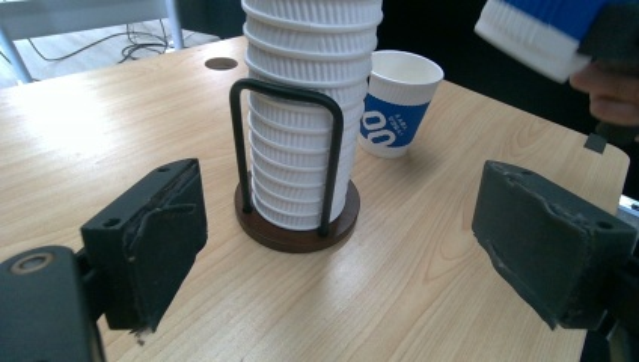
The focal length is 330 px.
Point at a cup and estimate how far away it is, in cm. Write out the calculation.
Location: (389, 131)
Edges: (391, 157), (409, 53)
Size in pixels = √((409 − 391)² + (157 − 53)²) = 106 px
True size ≈ 11.0 cm
Depth = focal length × true size / size in pixels = 330 × 11.0 / 106 = 34.2 cm
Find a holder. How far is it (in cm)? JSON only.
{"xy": [281, 239], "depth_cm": 24.6}
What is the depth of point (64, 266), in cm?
6.1
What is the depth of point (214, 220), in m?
0.27
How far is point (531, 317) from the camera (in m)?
0.23
